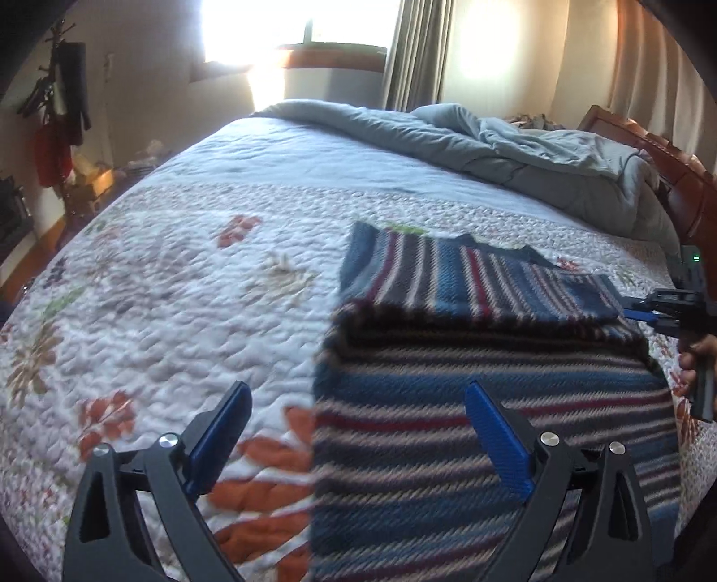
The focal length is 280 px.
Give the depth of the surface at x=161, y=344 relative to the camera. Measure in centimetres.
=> 21.3 cm
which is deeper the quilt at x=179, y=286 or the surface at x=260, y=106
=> the surface at x=260, y=106
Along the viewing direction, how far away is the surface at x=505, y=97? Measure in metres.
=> 1.346 m
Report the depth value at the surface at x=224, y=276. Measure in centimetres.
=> 30.0 cm
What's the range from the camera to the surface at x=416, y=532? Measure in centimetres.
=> 13.1 cm
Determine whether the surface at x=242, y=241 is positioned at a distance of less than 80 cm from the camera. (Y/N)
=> Y
